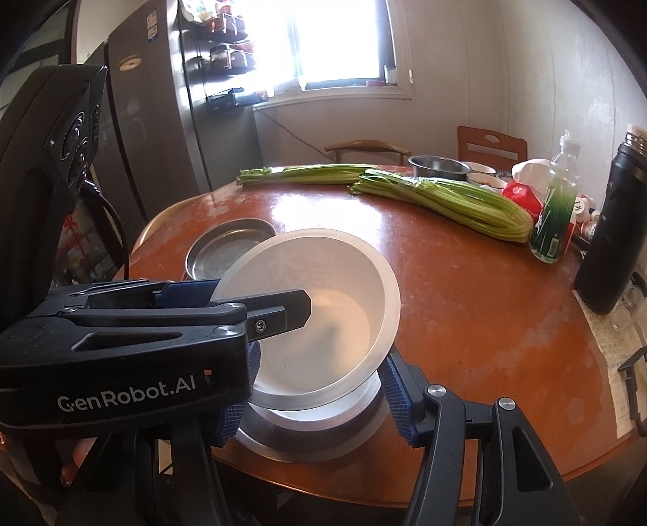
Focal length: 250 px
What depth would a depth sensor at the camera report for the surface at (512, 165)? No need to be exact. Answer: ~893mm
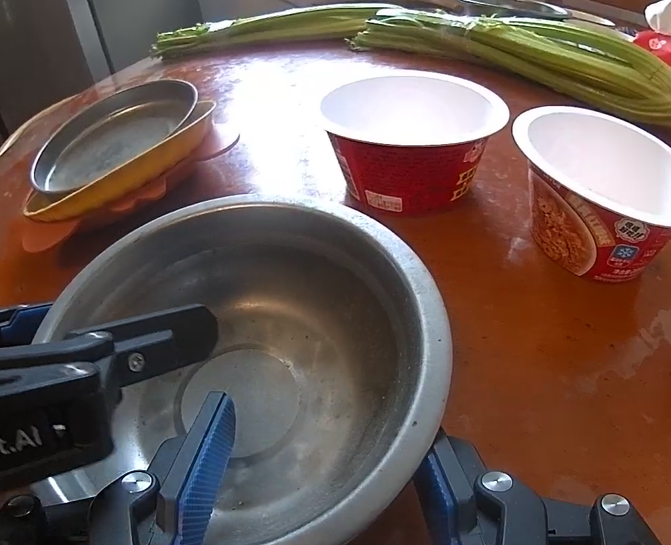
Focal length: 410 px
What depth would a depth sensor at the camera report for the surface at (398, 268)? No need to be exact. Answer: ~131mm
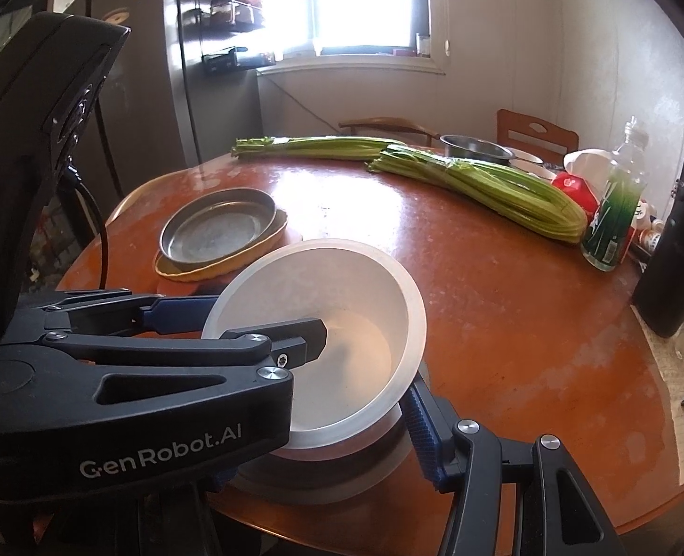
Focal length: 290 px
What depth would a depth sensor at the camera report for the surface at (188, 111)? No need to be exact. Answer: ~815mm
